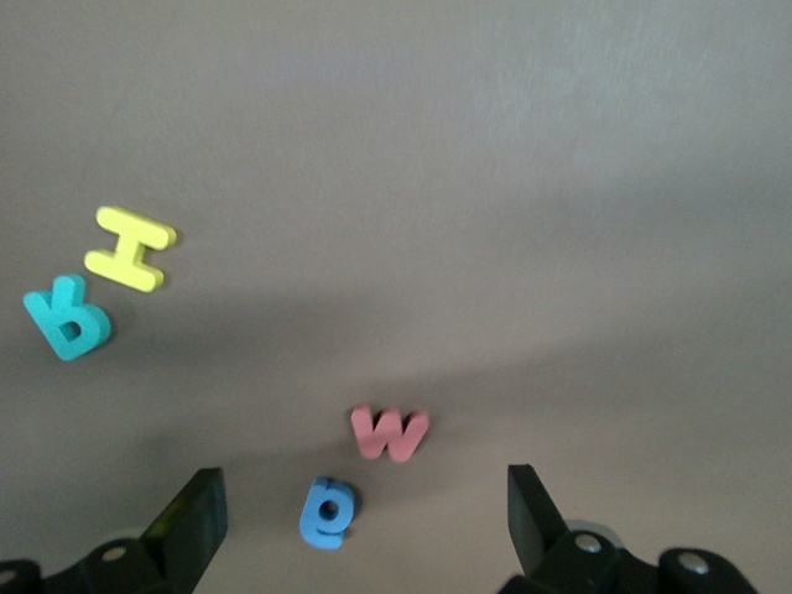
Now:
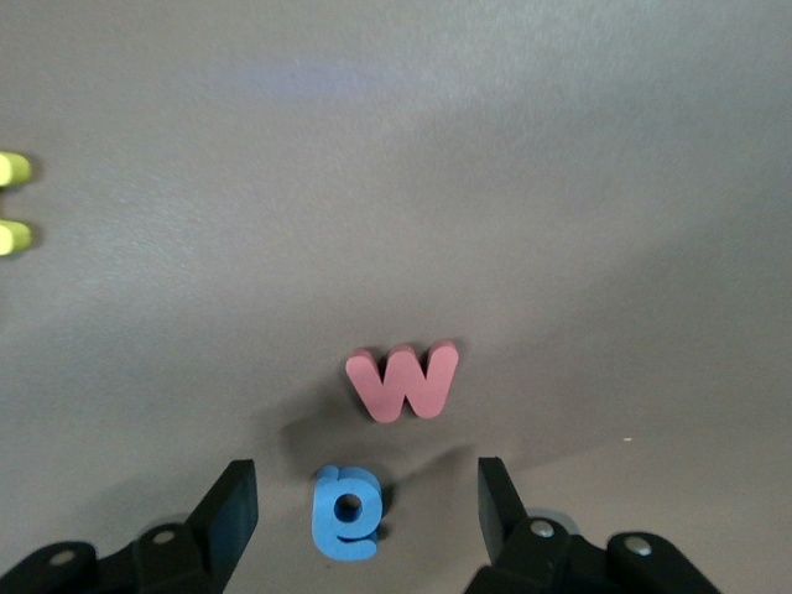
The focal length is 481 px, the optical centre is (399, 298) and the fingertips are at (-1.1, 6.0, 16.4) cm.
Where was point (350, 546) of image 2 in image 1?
[324, 537]
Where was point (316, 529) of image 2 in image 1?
[303, 519]
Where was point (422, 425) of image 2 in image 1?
[394, 466]
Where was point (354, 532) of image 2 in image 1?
[329, 528]
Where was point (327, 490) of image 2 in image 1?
[317, 494]
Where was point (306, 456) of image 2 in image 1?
[307, 468]
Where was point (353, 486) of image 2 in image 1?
[336, 495]
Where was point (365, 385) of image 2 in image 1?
[361, 429]
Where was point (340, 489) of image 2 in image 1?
[327, 496]
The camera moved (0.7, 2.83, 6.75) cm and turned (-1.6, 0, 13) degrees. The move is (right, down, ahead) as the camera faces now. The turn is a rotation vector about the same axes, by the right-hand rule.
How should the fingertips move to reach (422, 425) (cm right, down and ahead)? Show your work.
In image 1: (394, 466)
Lens distortion: small
Corrected for the turn = (394, 466) rotated by (1.6, 0, -13) degrees = (430, 448)
Disparity in y = 448 - 425 = 23 px
Pixels from centre = 448 - 298 = 150 px
Depth = (focal length * move down - pixels from centre * move ahead) / disparity = (481 * 2.83 - 150 * 6.75) / 23 = (1361.23 - 1012.5) / 23 = 348.73 / 23 = 15.2 cm
Right of the camera = (x - centre x) * depth / focal length = (422 - 399) * 15.2 / 481 = 0.7 cm
Down from the camera = (y - centre y) * depth / focal length = (425 - 298) * 15.2 / 481 = 4.0 cm
Offset = (right, down, depth) - fingertips = (0.7, 4.0, 15.2) - (-1.1, 6.0, 16.4) = (1.8, -2.0, -1.2) cm
Between the fingers? no
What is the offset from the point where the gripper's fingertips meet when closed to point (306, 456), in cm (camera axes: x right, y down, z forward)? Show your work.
In image 1: (307, 468)
Lens distortion: small
Corrected for the turn = (307, 468) rotated by (1.6, 0, -13) degrees = (347, 469)
Disparity in x = 347 - 306 = 41 px
Pixels from centre = 347 - 399 = -52 px
Depth = (focal length * move right - pixels from centre * move ahead) / disparity = (481 * 0.7 - (-52) * 6.75) / 41 = (336.7 - (-351)) / 41 = 687.7 / 41 = 16.8 cm
Right of the camera = (x - centre x) * depth / focal length = (306 - 399) * 16.8 / 481 = -3.2 cm
Down from the camera = (y - centre y) * depth / focal length = (456 - 298) * 16.8 / 481 = 5.5 cm
Offset = (right, down, depth) - fingertips = (-3.2, 5.5, 16.8) - (-1.1, 6.0, 16.4) = (-2.1, -0.5, 0.4) cm
Between the fingers? maybe
